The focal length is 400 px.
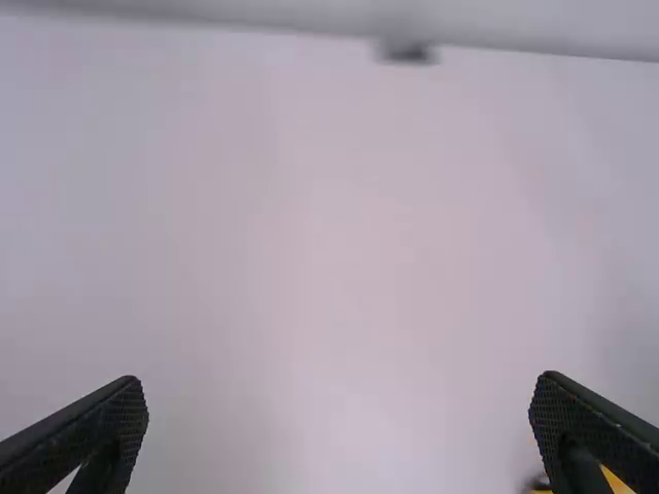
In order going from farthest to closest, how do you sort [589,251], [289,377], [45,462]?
1. [589,251]
2. [289,377]
3. [45,462]

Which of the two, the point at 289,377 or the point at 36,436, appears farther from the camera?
the point at 289,377

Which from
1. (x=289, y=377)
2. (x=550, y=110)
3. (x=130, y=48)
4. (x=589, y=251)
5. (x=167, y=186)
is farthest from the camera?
(x=550, y=110)

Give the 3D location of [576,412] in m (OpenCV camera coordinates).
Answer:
(0.047, 0.032, 0.078)

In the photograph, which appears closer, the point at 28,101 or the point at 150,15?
the point at 28,101

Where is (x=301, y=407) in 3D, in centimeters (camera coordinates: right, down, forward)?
(-2.2, 9.2, 23.7)

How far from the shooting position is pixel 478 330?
298mm

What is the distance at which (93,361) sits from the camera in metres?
0.213

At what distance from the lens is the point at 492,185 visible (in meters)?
0.367

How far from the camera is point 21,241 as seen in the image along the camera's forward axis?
226mm

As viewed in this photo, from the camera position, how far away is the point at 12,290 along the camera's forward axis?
21.5cm

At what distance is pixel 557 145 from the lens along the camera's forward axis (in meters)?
0.425

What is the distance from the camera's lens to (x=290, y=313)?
0.259m

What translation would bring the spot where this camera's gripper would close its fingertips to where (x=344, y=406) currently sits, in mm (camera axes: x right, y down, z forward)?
(3, 60, 151)

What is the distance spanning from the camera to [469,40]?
1.511 ft

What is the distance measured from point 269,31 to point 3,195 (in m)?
0.262

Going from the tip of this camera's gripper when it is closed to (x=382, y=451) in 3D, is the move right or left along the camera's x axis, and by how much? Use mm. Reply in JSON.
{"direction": "right", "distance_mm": 26}

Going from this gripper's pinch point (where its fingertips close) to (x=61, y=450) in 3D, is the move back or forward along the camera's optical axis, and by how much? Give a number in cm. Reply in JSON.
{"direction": "back", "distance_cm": 2.8}

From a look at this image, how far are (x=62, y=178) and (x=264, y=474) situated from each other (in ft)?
0.706

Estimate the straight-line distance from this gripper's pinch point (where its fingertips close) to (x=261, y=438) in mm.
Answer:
154

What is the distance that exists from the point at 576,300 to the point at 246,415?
28.5 centimetres

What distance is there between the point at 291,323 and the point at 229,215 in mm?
85

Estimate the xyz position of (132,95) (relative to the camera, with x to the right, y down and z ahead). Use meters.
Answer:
(-0.149, -0.113, 0.289)

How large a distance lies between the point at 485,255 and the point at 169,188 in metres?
0.246

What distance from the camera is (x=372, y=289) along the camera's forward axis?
284 millimetres

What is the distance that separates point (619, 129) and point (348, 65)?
345 mm

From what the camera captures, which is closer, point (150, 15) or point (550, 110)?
point (150, 15)
